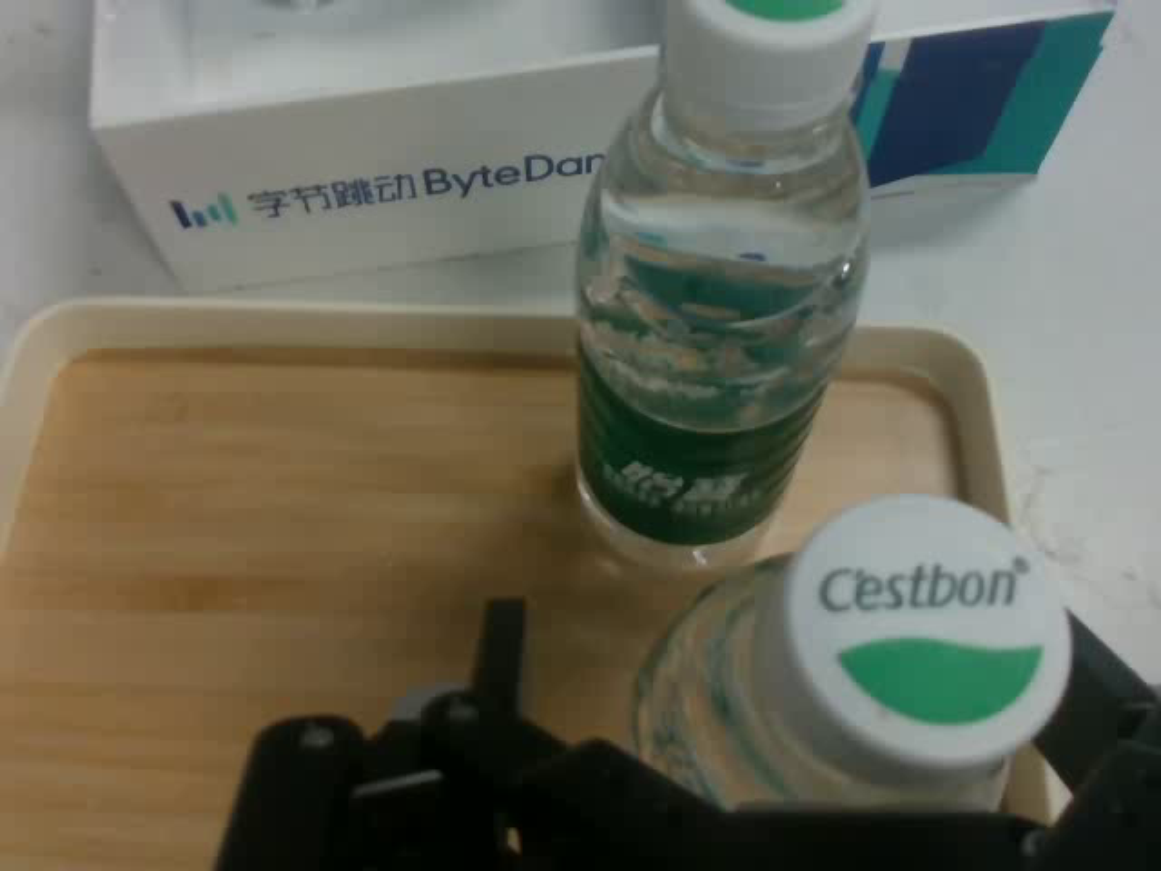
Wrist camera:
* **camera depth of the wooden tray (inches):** 13.0
